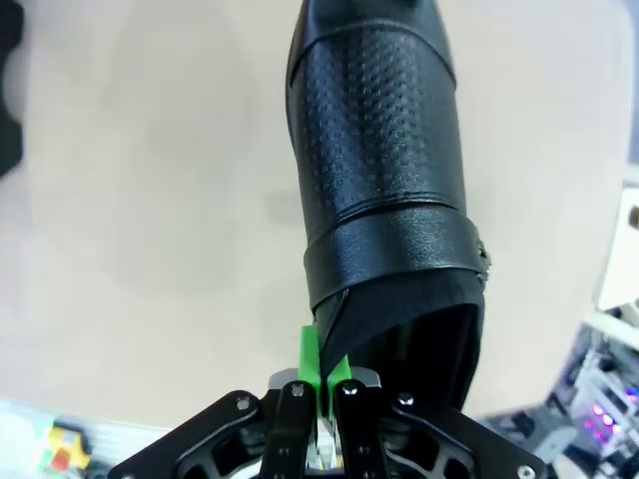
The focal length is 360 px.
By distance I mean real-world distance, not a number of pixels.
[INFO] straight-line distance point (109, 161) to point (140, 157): 3.1 centimetres
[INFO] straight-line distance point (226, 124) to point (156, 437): 59.7 centimetres
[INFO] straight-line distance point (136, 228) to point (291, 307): 16.3 centimetres
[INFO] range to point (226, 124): 27.6 centimetres
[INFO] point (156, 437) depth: 57.4 centimetres
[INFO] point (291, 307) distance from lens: 34.4 centimetres
